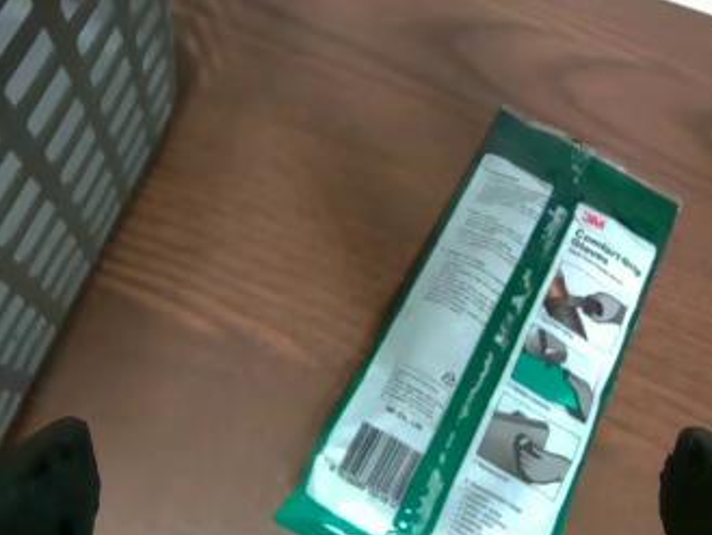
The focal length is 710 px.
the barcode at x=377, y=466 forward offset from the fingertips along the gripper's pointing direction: 19.9 centimeters
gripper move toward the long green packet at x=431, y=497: 2.4 centimeters right, then 21.6 centimeters down, then 19.0 centimeters forward
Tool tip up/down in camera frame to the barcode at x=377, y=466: Down
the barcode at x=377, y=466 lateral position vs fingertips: 0.4 centimeters left
